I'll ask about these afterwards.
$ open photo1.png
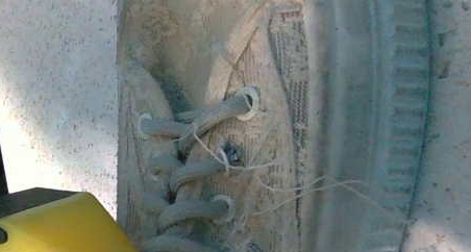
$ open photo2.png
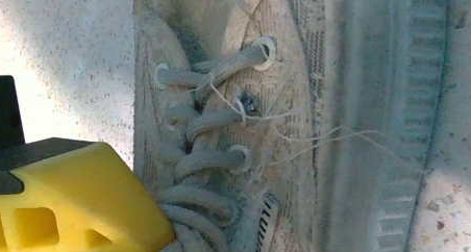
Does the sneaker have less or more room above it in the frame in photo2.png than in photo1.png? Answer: less
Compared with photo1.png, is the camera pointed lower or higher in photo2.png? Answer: lower
